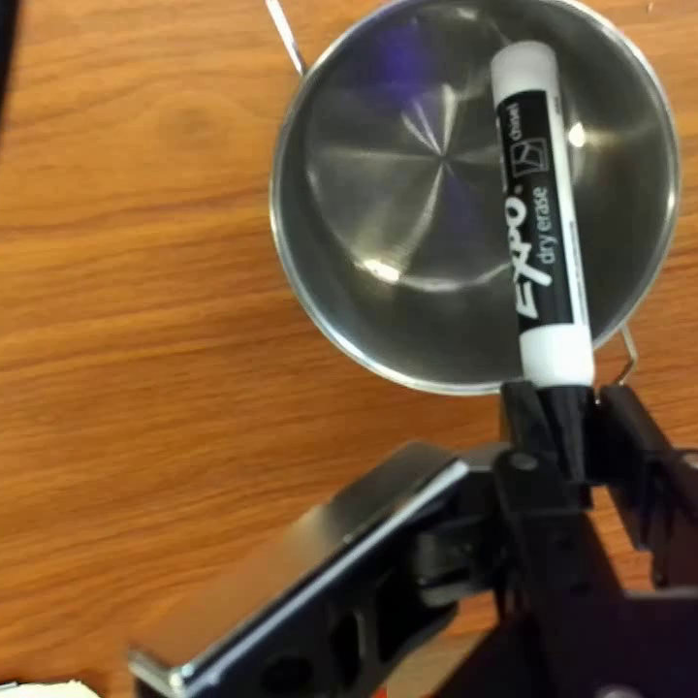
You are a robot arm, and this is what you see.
In a horizontally flipped, selfie-style version of this photo, is the marker seen at (x=542, y=229) on the right or left?
Answer: left
For someone standing in front of the camera and facing it, is the marker seen at (x=542, y=229) to their right or left?
Answer: left
